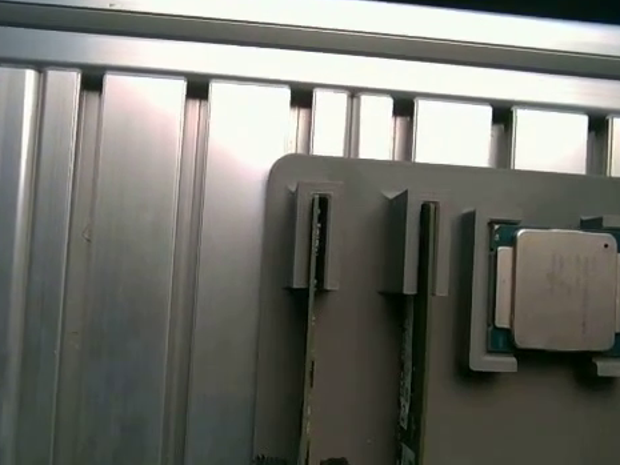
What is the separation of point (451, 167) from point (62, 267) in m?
0.151

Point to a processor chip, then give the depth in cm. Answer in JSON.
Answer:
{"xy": [558, 291], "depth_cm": 18.7}

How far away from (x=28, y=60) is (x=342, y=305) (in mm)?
149

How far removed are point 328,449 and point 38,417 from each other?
108mm

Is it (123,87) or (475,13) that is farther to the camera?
(475,13)

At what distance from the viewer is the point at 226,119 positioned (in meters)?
0.202

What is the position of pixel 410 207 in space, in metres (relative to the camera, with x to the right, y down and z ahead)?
(0.033, -0.008, 0.178)

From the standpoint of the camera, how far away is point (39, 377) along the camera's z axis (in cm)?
18.4

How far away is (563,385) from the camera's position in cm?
19.7

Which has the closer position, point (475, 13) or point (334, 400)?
point (334, 400)

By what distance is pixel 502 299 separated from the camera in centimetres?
18.6

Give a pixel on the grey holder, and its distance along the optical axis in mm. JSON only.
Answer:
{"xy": [388, 347], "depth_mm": 191}

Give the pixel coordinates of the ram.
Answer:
[310,347]

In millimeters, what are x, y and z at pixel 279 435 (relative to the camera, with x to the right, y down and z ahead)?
(-11, 74, 187)

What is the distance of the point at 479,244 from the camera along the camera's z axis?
190 mm

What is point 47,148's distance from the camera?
0.193m

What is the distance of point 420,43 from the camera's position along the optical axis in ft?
0.703

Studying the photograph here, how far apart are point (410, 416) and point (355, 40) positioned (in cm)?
14.2

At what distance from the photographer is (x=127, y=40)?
0.658 feet
